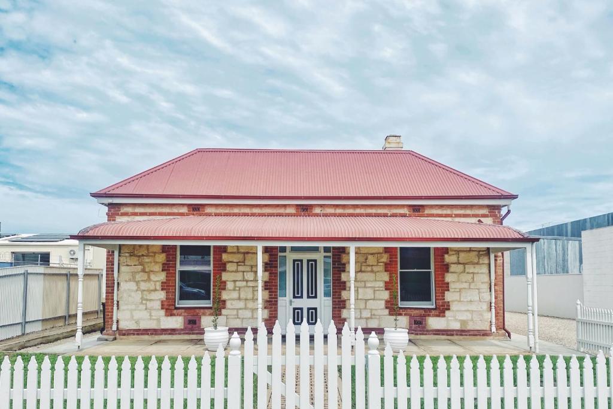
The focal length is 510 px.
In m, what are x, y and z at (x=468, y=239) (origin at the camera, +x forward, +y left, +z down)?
(12.07, -3.84, 0.84)

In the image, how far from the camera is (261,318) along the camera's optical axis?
13.3 metres

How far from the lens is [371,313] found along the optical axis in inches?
545

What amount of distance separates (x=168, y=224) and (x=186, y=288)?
2161 millimetres

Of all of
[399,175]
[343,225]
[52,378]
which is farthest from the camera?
[399,175]

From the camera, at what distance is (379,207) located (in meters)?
14.6

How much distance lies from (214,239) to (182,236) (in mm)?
744

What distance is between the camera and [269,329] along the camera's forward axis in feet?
43.9

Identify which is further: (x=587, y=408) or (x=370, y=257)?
(x=370, y=257)

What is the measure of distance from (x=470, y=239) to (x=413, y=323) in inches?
124

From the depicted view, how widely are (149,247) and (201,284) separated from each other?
1.71 m

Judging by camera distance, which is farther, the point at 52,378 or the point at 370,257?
the point at 370,257

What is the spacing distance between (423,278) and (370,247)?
1720 mm

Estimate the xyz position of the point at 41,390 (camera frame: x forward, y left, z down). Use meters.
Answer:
(4.86, 2.53, 1.77)

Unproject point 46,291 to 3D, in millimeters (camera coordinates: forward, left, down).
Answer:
(14367, 7341, 2450)

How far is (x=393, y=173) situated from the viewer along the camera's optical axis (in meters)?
15.9

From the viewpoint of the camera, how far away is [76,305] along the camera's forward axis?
53.6ft

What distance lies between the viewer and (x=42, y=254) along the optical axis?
27141 millimetres

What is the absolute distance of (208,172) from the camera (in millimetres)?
15672

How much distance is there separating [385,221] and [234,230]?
13.1 feet

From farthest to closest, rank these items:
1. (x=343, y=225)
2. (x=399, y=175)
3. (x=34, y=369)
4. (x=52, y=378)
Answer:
(x=399, y=175), (x=343, y=225), (x=52, y=378), (x=34, y=369)

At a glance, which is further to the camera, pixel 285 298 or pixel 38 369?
pixel 285 298

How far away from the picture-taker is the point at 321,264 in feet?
46.1
